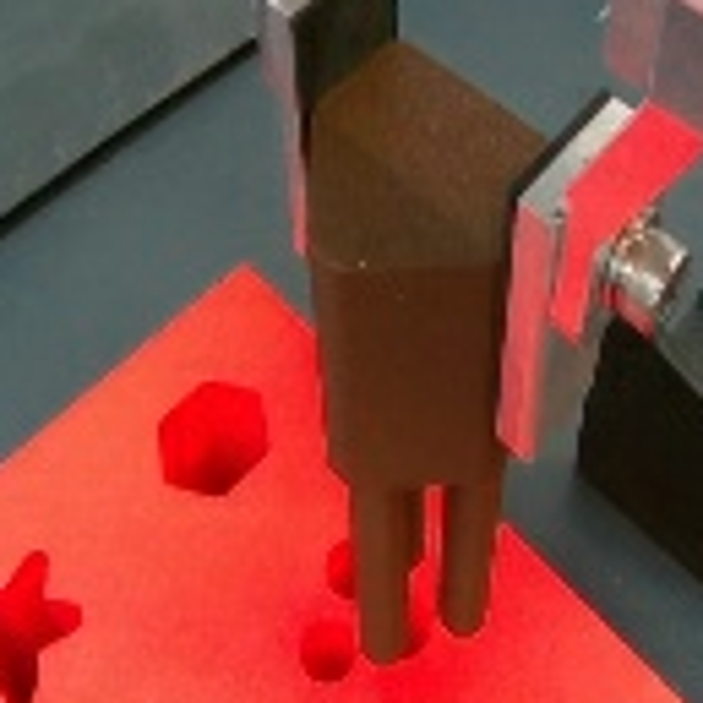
**The surface at (x=237, y=209): more than 7 in from the lens or not? (Y/N)**
Y.

**The surface at (x=683, y=634): more than 23 in from the lens or not? (Y/N)**
N.

**The surface at (x=188, y=166): more than 30 in from the lens or not? (Y/N)**
N.

**The surface at (x=493, y=395): more than 3.5 in from the lens or not? (Y/N)**
Y.

**The surface at (x=57, y=46): more than 22 in from the lens or not? (Y/N)**
N.

**The surface at (x=384, y=247): more than 2 in from the lens or not? (Y/N)**
Y.

